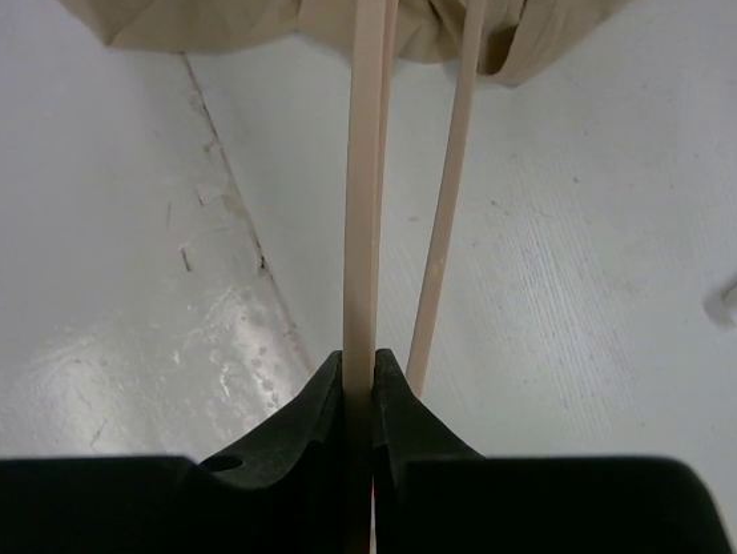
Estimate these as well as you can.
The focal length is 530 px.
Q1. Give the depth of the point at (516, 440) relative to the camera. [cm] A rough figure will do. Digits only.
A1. 41

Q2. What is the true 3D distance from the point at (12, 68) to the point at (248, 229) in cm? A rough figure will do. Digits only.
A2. 21

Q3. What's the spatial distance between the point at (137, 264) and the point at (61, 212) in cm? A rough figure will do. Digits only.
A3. 7

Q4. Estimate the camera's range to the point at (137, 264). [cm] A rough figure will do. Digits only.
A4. 40

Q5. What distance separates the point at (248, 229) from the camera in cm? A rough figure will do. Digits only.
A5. 40

